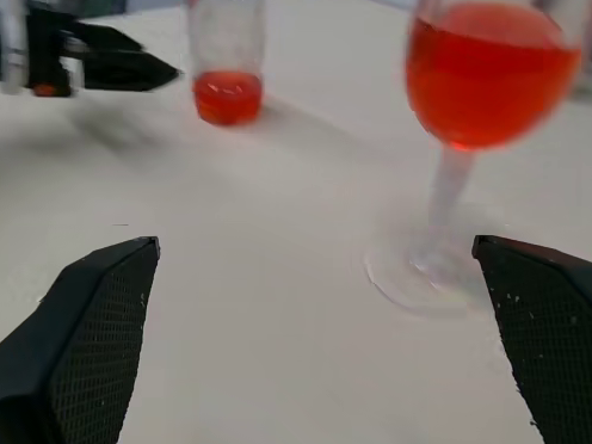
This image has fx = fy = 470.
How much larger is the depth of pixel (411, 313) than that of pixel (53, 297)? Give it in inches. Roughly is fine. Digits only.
7
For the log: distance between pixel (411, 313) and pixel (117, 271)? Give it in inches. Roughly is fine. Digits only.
8
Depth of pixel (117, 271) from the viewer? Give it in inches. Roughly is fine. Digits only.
3
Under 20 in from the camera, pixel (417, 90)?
Yes
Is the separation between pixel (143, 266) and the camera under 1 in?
No
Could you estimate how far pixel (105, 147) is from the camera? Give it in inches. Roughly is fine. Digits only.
14
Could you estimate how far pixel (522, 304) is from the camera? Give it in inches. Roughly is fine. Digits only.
3
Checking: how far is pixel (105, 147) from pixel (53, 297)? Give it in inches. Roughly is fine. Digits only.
13
